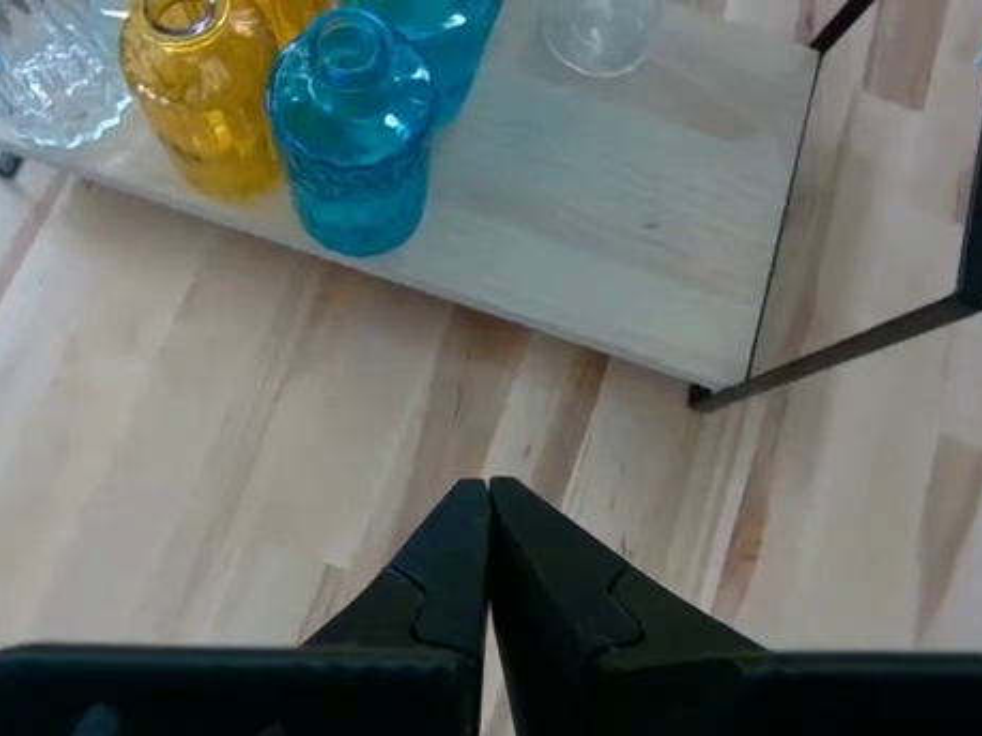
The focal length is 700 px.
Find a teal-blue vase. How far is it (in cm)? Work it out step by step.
Position in the image: (351, 93)
Edge pixels: (274, 132), (431, 132)
Apparent span = 431 - 274 = 157 px
True span: about 5.7 cm
Depth = focal length * true span / apparent span = 700 * 5.7 / 157 = 25.4 cm
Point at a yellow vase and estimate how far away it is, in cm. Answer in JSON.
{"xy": [200, 50], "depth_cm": 24.5}
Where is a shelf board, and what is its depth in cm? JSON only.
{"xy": [612, 180], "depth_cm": 34.5}
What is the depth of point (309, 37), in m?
0.24
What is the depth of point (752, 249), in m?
0.34
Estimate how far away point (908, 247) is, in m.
0.40
